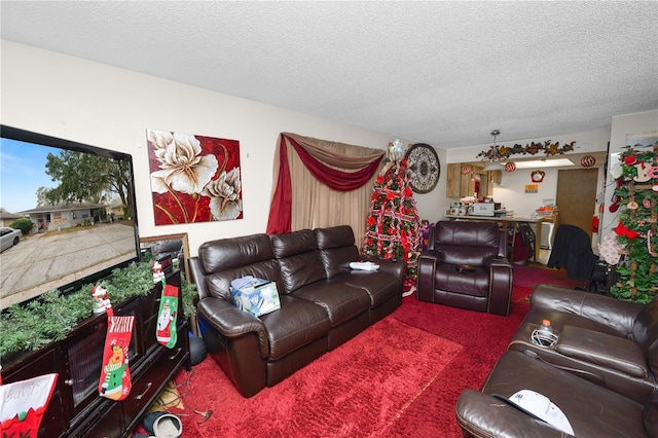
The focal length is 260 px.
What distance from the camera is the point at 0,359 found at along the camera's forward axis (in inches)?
35.7

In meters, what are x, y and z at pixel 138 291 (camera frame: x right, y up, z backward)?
(-1.13, -0.43, -1.57)

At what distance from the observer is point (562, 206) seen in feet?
21.2

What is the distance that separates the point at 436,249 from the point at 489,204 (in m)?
2.76

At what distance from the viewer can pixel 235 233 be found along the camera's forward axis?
286 centimetres

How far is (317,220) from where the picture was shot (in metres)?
3.60

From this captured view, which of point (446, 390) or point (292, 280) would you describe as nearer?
point (446, 390)

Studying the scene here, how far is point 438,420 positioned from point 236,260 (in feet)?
6.49

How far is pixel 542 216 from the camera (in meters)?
5.86

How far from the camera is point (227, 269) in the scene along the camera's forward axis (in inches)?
96.3

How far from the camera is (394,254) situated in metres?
3.92

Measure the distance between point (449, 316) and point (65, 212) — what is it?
343 centimetres

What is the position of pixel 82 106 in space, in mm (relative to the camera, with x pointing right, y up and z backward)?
(-1797, 821, -1924)

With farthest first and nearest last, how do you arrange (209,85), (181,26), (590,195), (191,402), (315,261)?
1. (590,195)
2. (315,261)
3. (209,85)
4. (191,402)
5. (181,26)

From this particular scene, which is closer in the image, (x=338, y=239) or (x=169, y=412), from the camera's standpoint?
(x=169, y=412)

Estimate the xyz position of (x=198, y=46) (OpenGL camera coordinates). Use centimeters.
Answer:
(-87, 115, -176)

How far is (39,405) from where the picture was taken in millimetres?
994

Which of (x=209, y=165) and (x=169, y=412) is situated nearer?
(x=169, y=412)

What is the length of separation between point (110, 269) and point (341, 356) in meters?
1.85

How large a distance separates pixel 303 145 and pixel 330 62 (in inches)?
53.1

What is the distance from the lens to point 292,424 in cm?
164

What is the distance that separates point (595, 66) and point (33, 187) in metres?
3.72

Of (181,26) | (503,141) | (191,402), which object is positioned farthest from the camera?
(503,141)
